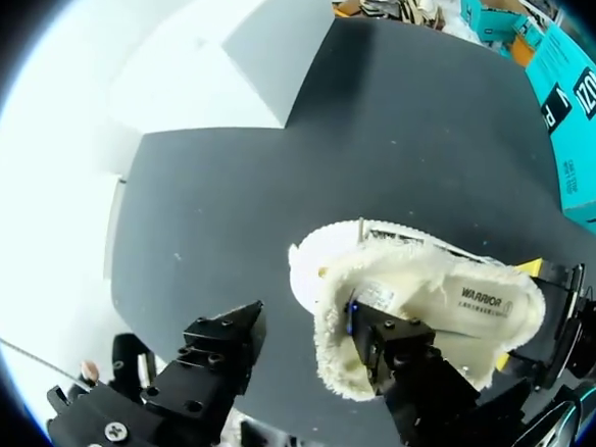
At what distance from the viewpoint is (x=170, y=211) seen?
0.294 meters

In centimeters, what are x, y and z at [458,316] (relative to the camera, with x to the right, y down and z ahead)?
(14.5, 8.5, 14.2)

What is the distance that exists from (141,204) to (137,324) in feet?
0.771

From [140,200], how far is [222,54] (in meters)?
0.331

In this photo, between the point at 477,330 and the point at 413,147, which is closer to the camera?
the point at 477,330

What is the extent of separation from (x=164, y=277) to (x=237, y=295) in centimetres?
14.4

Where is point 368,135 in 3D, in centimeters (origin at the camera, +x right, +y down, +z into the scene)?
(7.8, -9.9, 21.7)

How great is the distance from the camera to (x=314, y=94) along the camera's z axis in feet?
0.808

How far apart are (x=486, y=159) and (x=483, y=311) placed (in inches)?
6.55

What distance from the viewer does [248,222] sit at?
24.6 centimetres

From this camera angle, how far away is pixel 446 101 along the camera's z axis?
19.0 cm

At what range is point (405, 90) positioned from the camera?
209mm

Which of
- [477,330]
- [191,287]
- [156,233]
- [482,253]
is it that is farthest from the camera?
[156,233]

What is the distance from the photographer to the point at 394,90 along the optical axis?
21.4 centimetres

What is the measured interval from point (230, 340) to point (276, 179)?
195 millimetres

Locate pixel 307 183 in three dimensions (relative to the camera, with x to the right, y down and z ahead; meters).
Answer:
(0.010, -0.043, 0.230)

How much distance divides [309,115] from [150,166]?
312 millimetres

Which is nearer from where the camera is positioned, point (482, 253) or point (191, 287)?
point (482, 253)

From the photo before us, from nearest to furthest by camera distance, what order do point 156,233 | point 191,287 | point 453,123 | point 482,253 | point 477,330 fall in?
point 477,330
point 482,253
point 453,123
point 191,287
point 156,233

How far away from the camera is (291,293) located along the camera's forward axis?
0.219m

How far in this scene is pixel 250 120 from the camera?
0.244m

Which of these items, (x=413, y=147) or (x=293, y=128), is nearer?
(x=413, y=147)

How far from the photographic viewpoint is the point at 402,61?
215 mm
